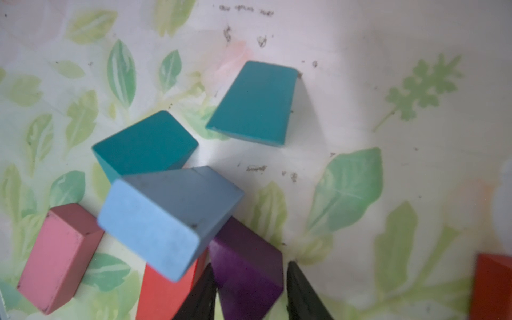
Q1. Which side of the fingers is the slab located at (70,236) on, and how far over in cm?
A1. Left by 11.2 cm

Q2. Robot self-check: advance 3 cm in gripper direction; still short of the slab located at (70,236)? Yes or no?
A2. No

